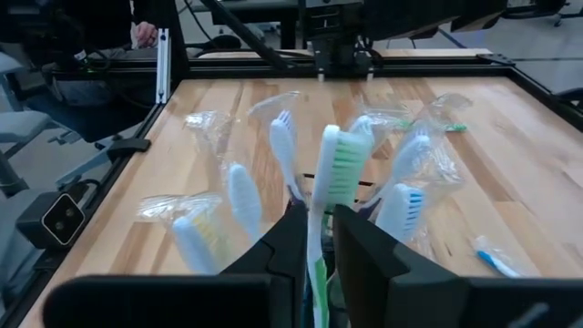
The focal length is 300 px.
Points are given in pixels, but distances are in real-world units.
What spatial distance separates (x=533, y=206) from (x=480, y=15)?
317 millimetres

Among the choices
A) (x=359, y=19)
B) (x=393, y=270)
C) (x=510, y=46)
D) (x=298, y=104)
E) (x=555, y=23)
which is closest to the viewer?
(x=393, y=270)

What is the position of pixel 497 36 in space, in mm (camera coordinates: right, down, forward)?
(2471, -1531, 3500)

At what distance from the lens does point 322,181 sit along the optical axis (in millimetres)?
117

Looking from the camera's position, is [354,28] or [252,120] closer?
[354,28]

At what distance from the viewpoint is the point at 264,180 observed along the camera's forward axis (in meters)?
0.403

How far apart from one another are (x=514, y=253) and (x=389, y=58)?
1.674ft

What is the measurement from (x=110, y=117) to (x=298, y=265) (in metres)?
1.309

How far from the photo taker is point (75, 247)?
0.324 m

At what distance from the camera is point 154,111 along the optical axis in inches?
21.68

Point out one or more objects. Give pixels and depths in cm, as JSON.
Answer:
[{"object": "green-bristled toothbrush", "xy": [336, 169], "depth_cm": 11.5}]

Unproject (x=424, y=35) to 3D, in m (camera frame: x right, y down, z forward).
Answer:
(0.084, -0.081, 0.184)

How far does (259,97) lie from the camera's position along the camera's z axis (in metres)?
0.589

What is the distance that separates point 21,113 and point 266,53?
56.5cm

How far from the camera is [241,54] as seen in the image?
29.13 inches

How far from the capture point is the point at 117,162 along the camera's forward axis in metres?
0.439

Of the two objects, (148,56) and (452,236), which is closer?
(452,236)

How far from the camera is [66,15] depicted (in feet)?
1.940
